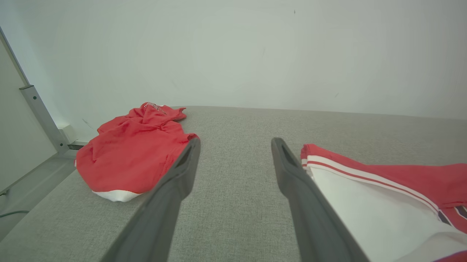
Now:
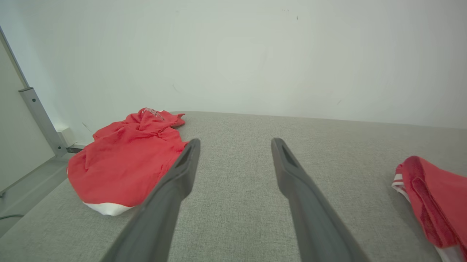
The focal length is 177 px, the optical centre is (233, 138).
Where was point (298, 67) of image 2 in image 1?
[296, 61]
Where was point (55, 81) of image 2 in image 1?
[55, 78]
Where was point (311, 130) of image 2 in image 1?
[309, 122]
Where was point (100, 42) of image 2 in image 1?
[99, 38]
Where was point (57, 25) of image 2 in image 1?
[56, 22]
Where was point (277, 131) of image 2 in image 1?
[276, 123]
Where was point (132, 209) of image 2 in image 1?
[140, 196]
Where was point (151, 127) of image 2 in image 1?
[154, 121]
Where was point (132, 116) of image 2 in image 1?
[134, 110]
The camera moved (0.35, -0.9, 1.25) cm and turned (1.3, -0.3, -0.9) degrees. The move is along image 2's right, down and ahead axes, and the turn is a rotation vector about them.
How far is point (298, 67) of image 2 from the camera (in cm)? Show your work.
In image 1: (296, 61)
Lens distortion: small
Without the rotation = (296, 61) rotated by (-1.3, 0.3, 0.9) degrees = (298, 67)
Disparity in x = 298 - 298 = 0 px, too small to triangulate
Estimated depth ≈ 57.1 cm
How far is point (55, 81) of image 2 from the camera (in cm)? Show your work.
In image 1: (55, 78)
Lens distortion: too large to triangulate
Estimated depth ≈ 71.2 cm
